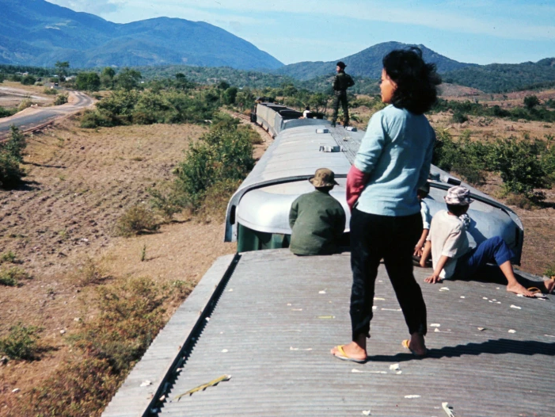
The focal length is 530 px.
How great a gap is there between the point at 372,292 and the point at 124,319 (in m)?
4.78

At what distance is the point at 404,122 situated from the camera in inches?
126

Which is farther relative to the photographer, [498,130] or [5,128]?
[498,130]

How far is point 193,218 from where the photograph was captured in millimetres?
13759

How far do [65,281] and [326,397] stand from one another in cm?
751

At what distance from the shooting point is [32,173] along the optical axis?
18918 mm

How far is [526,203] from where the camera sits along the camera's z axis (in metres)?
15.3

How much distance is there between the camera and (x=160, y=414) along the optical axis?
295 cm

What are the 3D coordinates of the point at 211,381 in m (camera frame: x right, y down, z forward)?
(-0.41, 1.07, 3.28)

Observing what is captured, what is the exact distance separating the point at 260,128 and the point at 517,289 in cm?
2817

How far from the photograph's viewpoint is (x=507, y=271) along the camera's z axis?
16.5ft

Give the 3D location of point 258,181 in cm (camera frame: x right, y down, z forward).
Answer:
(-26, -37, 726)

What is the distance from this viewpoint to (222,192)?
46.4ft

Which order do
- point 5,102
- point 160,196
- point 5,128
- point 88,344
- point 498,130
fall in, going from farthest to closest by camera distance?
point 5,102
point 498,130
point 5,128
point 160,196
point 88,344

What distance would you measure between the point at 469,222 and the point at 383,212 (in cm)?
275

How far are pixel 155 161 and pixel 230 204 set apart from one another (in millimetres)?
16334

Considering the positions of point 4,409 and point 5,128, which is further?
point 5,128

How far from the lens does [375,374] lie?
3.34 metres

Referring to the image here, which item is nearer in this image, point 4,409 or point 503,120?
point 4,409

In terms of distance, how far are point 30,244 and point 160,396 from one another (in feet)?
32.0

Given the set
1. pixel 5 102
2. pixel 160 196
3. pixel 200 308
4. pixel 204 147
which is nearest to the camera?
pixel 200 308

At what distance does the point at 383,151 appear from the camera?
10.6 feet

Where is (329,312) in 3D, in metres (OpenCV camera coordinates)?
(0.42, 0.84, 4.33)
